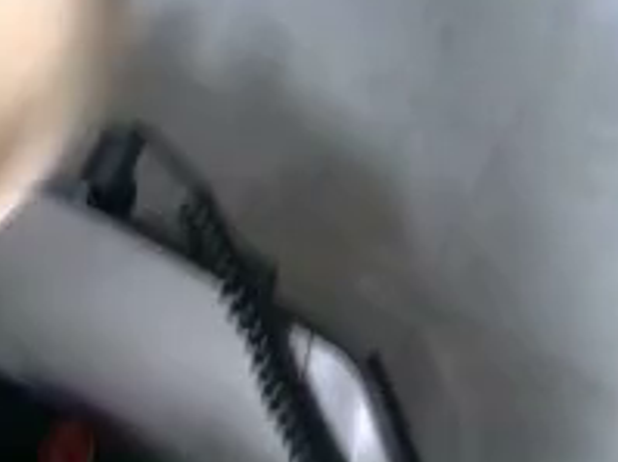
Q: Pick the farther one: pixel (x=122, y=178) or pixel (x=529, y=314).
A: pixel (x=529, y=314)
Q: Quick one: depth of pixel (x=243, y=91)? Measure in centimeters. Number only.
A: 80.5
Q: If I'm looking through this camera, how far away is pixel (x=91, y=308)? Measure in centimeters. Number only.
A: 56.5
